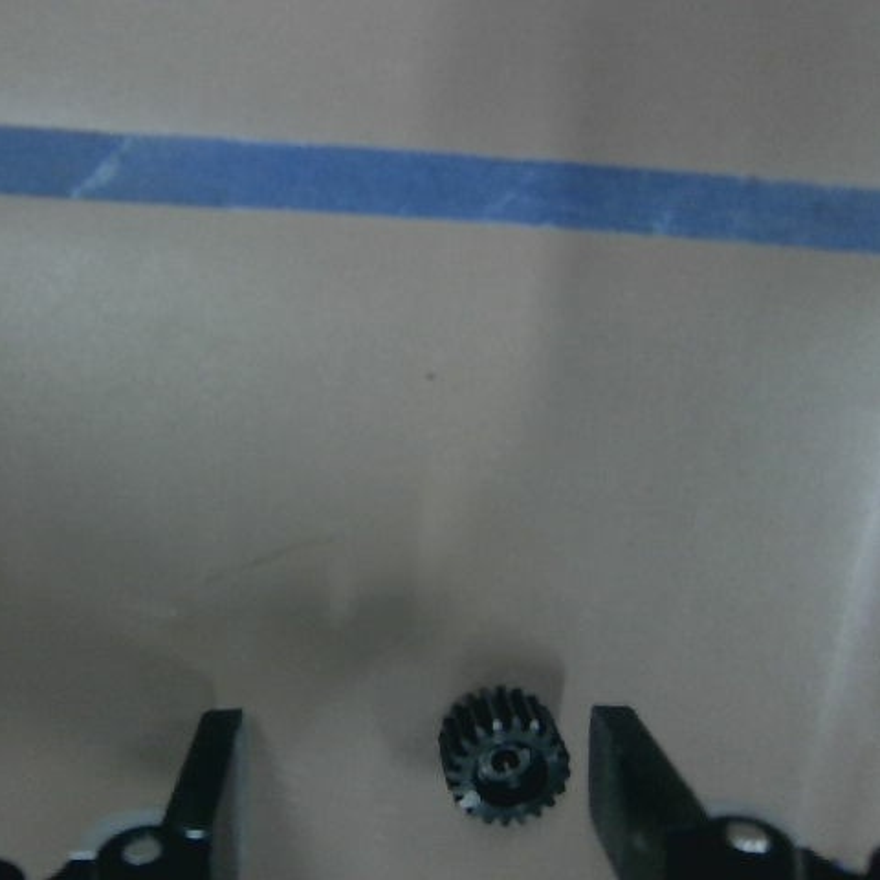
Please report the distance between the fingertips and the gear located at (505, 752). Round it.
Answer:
2 cm
